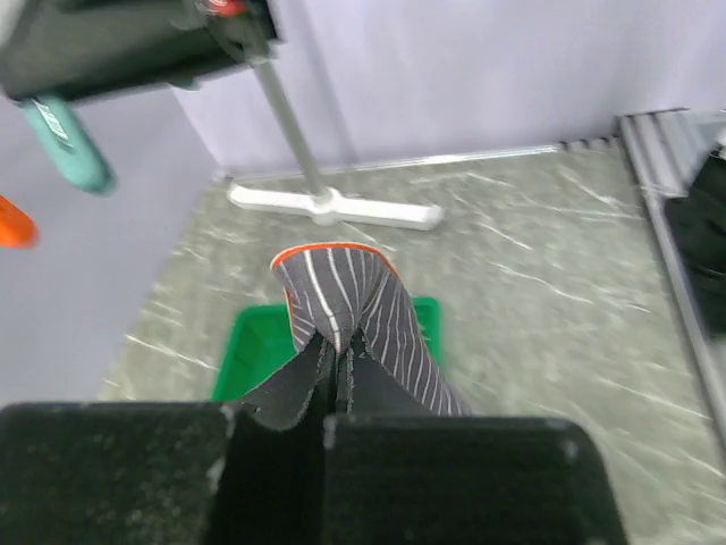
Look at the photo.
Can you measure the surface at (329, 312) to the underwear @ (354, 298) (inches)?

0.4 inches

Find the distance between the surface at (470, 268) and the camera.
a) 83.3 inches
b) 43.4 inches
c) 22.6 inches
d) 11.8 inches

c

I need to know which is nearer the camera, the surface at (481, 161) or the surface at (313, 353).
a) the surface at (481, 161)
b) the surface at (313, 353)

b

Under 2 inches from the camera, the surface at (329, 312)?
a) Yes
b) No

b

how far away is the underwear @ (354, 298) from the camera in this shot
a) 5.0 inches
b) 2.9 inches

a

